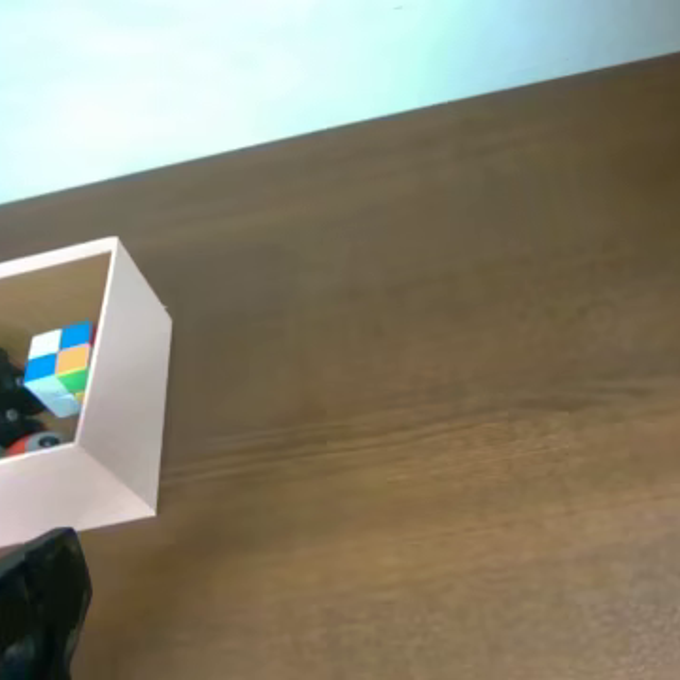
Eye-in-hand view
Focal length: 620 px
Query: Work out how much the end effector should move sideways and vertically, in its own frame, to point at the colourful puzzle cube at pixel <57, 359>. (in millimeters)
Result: Left by 251mm, down by 138mm
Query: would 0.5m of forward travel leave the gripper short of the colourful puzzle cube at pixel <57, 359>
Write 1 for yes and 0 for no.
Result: 0
